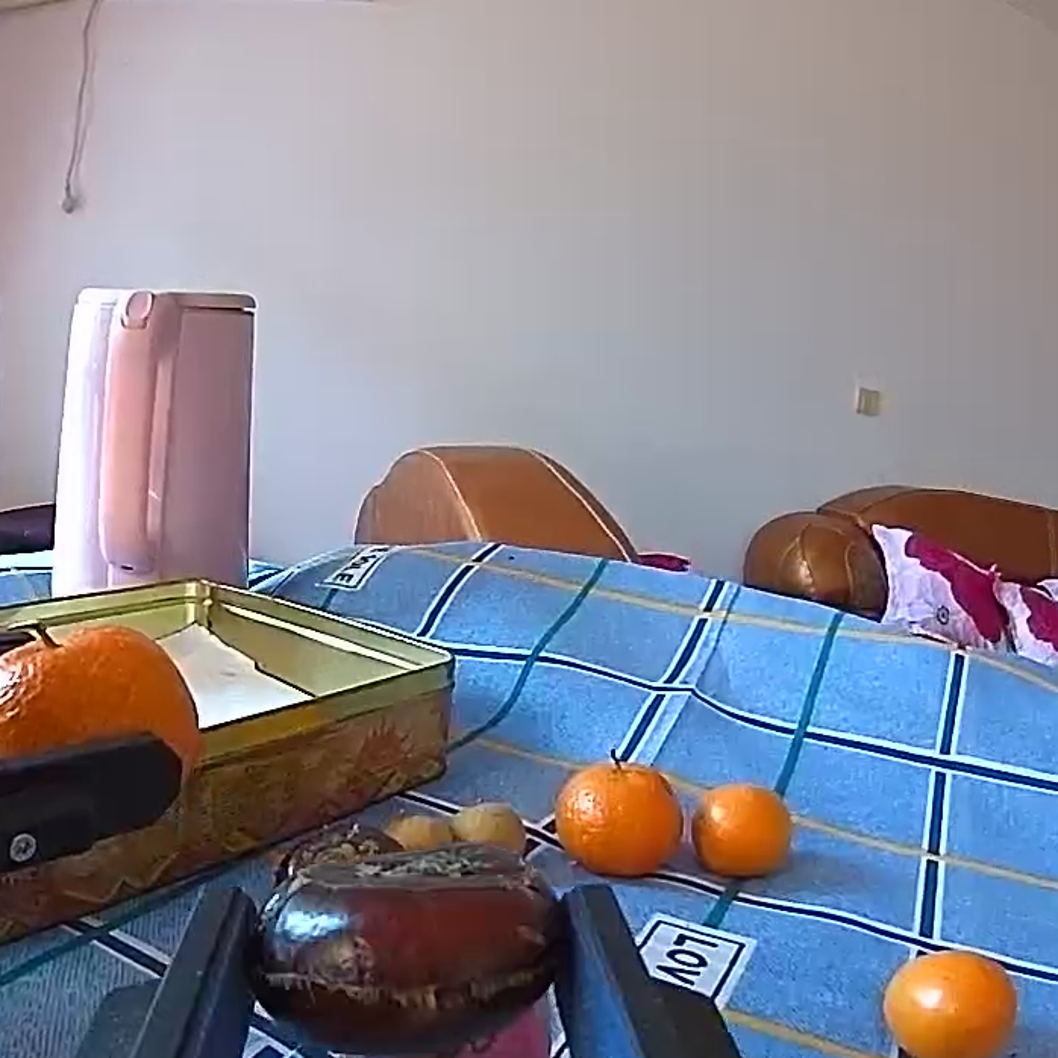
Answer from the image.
Estimate the actual length of the dark brown fruit. Give it in millimeters. No need to be exact. Use a full sentence.

The true length of the dark brown fruit, not its pixel size, is 37 mm.

Give me the range from the camera to the dark brown fruit. Give it in millimeters. No need to be exact. Use a full sentence.

The picture puts the dark brown fruit at a depth of 103 mm.

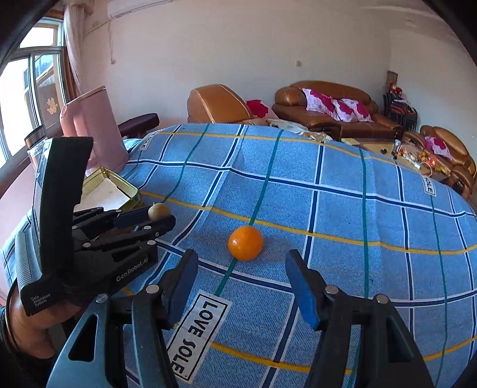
Give me the range from the camera to the orange. Give it in millimeters. No need to be exact. Use a full sentence.

The picture puts the orange at a depth of 186 mm.

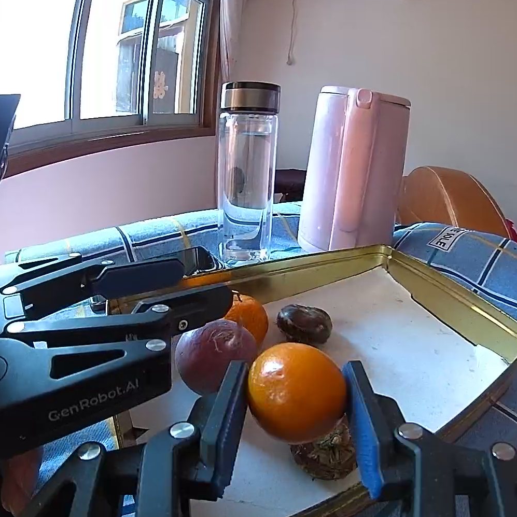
Give me the range from the camera to the large orange. Give it in millimeters. No need to be exact. Use a full sentence.

The picture puts the large orange at a depth of 94 mm.

